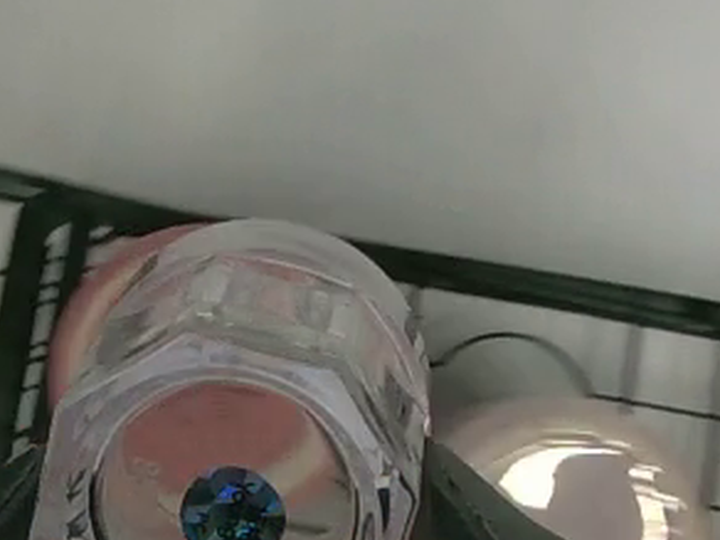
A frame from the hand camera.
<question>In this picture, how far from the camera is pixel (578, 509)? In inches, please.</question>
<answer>10.5 in</answer>
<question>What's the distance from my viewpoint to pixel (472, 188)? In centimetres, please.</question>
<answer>42.7 cm</answer>
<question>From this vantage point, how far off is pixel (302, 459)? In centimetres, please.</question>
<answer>12.3 cm</answer>
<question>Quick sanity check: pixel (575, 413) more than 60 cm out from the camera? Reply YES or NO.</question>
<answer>NO</answer>
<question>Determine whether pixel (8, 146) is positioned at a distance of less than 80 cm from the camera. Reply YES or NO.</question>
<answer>YES</answer>
